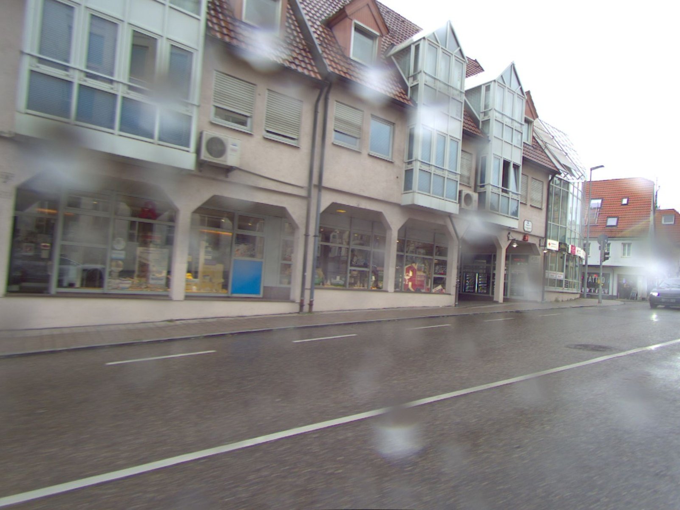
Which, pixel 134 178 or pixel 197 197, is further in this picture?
pixel 197 197

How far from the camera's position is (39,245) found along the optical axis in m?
14.2

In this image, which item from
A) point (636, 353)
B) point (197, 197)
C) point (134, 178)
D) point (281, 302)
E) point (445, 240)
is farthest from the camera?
point (445, 240)

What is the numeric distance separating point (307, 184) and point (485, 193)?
307 inches

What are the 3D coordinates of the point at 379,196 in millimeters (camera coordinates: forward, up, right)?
(13685, 1838, 1310)

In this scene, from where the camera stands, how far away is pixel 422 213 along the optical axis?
590 inches

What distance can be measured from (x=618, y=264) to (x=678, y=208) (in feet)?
109

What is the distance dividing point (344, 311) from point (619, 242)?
122 feet

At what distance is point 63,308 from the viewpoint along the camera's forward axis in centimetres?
897

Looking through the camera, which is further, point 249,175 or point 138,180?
point 249,175

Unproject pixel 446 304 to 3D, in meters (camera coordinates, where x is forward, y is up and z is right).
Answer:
(15.00, -1.74, 3.87)

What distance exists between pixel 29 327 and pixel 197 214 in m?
7.09

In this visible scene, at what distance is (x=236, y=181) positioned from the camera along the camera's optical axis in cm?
1097

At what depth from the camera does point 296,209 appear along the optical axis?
1204 cm

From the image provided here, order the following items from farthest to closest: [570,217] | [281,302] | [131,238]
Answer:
[570,217] → [131,238] → [281,302]

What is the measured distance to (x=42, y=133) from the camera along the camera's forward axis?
26.6 feet

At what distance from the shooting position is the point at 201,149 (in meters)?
9.93

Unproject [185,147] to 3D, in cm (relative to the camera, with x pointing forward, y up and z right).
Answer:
(959, 230, -342)

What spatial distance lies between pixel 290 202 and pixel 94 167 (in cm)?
462

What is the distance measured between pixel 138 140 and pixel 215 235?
28.9ft

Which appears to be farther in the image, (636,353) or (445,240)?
(445,240)

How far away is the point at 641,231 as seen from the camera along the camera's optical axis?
37171 mm

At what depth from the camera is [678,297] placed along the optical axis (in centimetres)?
1823
